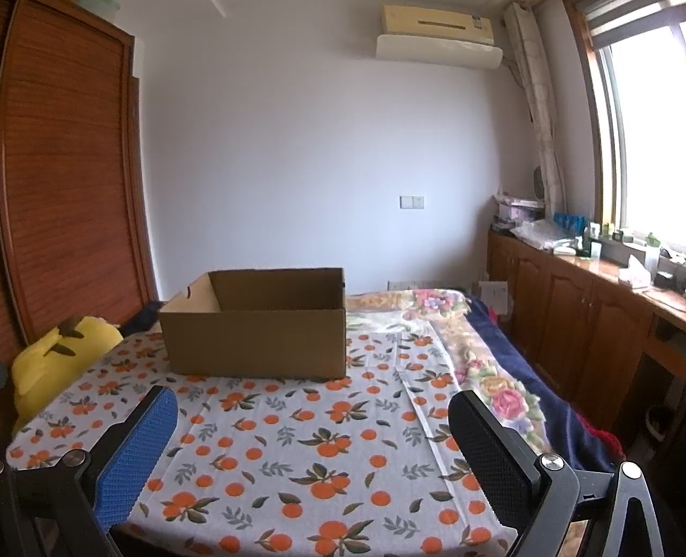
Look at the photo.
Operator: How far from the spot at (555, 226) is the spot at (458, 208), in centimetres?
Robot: Estimated: 72.5 cm.
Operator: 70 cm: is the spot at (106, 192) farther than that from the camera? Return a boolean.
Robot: True
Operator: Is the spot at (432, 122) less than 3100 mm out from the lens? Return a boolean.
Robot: True
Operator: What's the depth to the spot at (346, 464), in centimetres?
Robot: The depth is 33.3 cm.
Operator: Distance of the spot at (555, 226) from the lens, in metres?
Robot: It's about 1.689 m away.
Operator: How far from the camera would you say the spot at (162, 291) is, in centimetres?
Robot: That's 232.7 cm.
